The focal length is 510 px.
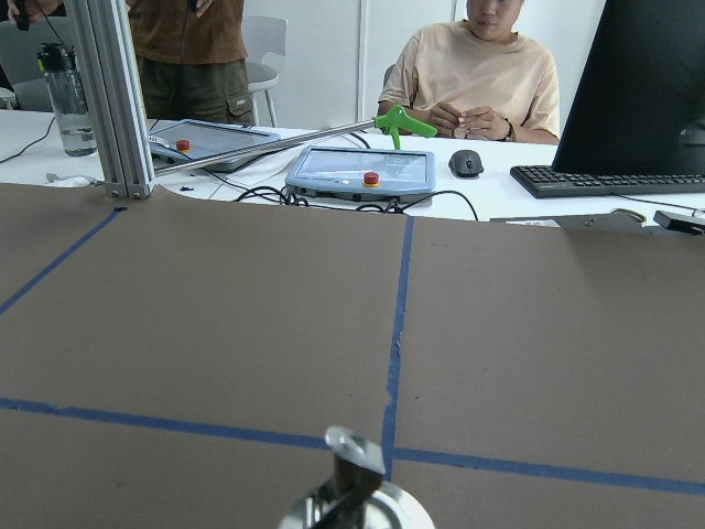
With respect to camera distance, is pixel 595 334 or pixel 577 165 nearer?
pixel 595 334

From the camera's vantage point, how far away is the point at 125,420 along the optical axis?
1.302 feet

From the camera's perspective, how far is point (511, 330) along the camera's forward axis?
505 millimetres

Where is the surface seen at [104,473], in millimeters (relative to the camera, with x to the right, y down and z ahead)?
(-175, 148, 356)

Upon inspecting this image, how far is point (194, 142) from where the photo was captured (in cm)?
117.1

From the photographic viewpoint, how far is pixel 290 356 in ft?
1.521

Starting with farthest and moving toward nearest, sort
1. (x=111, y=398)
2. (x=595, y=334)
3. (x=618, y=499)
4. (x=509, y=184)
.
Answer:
(x=509, y=184) → (x=595, y=334) → (x=111, y=398) → (x=618, y=499)

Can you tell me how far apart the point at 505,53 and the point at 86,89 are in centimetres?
130.2

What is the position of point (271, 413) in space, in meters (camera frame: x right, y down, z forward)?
(-0.066, 0.120, 0.406)

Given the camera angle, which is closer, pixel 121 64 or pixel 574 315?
pixel 574 315

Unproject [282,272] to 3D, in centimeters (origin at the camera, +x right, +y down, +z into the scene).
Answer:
(-8.2, 1.1, 58.4)

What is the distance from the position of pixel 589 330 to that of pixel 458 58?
1.308 metres

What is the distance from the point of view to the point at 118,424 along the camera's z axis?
0.392 metres

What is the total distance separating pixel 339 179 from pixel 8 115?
1.065 meters

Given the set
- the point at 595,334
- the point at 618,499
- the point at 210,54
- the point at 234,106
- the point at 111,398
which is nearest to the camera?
the point at 618,499

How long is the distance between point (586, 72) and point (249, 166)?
2.309 feet

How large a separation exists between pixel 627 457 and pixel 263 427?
10.84 inches

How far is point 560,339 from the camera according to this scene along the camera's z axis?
1.627ft

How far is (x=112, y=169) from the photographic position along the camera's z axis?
0.707 m

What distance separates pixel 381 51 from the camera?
2.429 meters

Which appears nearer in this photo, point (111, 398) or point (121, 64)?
point (111, 398)

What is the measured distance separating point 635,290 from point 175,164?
862mm

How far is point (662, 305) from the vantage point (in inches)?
21.56
